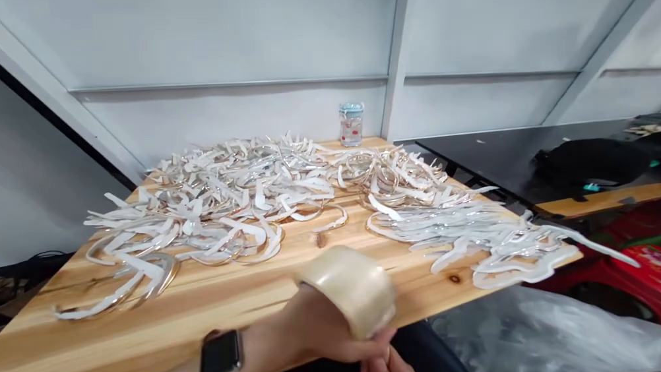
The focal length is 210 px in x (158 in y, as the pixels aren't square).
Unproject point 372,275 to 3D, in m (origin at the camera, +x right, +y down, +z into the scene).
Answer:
(0.042, 0.118, 0.197)

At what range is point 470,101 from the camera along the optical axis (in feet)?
2.712

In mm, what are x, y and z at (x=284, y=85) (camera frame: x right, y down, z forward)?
(-143, -423, 697)

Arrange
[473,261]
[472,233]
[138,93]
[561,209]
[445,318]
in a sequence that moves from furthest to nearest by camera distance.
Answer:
[445,318]
[138,93]
[561,209]
[472,233]
[473,261]

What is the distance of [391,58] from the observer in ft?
2.220

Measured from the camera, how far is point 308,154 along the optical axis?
673mm

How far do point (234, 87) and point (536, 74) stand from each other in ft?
3.719

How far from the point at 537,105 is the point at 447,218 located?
3.561ft

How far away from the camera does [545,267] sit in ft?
0.908

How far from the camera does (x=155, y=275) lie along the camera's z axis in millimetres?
321

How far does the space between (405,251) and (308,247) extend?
158mm

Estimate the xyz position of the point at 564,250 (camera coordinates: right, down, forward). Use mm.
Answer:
(378, 140, 299)

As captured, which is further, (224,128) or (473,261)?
(224,128)

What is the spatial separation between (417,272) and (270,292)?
20.8 cm

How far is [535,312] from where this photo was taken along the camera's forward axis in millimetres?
524

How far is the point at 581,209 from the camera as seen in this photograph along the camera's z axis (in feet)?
1.352

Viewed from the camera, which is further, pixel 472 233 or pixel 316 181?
pixel 316 181

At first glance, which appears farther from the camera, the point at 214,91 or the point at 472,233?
the point at 214,91

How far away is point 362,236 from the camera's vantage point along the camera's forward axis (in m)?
0.360

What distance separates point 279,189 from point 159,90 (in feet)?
1.804

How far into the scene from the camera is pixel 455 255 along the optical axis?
30.5 cm

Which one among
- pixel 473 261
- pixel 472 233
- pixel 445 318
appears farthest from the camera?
pixel 445 318

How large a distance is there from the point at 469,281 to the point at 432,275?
5.1cm
